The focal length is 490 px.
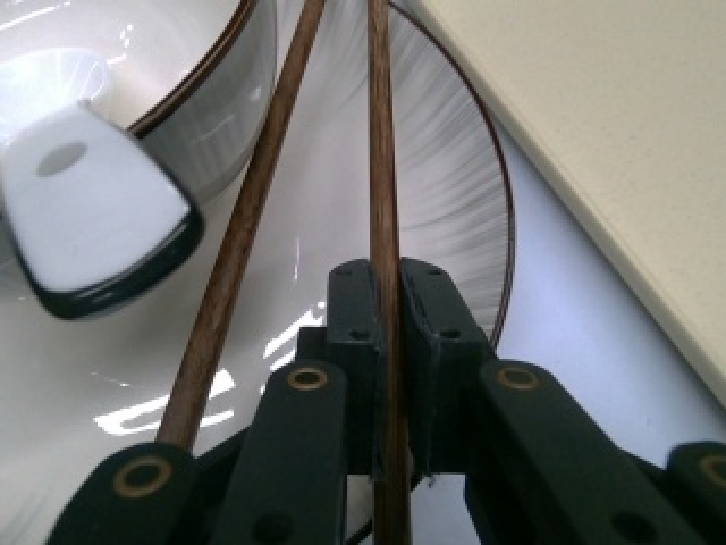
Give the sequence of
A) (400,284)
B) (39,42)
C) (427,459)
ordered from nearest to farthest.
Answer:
(427,459) < (400,284) < (39,42)

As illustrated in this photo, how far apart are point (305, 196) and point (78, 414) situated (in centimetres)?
8.3

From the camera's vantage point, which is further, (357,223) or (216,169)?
(357,223)

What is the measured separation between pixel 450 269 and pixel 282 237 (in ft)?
0.155

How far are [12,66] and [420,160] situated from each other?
11.3cm

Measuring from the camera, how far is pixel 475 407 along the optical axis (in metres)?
0.073

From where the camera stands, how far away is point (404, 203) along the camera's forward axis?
141mm

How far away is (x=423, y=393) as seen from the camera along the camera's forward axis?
8.0cm

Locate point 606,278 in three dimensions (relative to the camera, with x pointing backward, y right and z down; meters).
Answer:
(-0.143, 0.069, 0.002)

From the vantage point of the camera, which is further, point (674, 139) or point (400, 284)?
point (674, 139)

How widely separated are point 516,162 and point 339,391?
0.374ft

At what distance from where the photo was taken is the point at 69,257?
0.045m

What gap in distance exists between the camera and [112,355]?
0.125 m

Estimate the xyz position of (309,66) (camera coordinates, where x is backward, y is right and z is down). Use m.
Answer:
(-0.155, -0.017, -0.065)

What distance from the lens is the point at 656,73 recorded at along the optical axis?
16.9cm

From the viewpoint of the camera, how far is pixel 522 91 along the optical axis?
16.4cm

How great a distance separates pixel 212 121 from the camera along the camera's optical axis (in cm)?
8.2

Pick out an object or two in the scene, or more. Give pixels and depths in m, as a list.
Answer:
- plate [443,180]: 0.134 m
